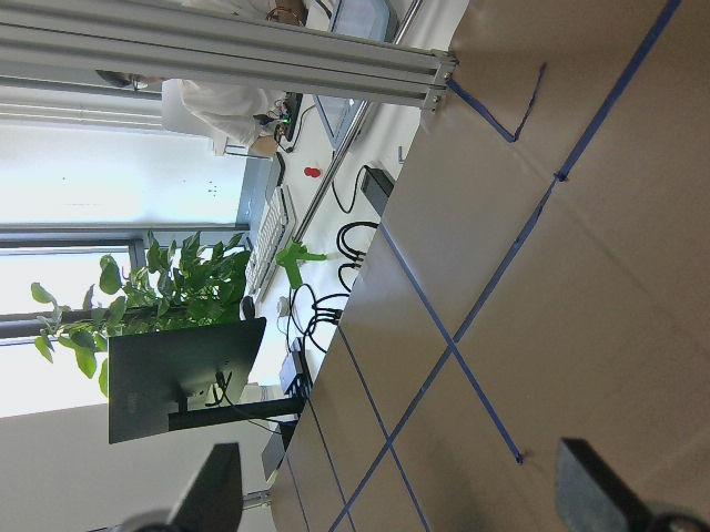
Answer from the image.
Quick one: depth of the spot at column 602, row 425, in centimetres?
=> 45
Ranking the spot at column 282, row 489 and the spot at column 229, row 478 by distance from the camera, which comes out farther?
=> spot at column 282, row 489
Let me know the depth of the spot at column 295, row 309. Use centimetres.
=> 133
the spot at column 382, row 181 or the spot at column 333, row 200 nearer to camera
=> spot at column 382, row 181
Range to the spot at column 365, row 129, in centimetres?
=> 96
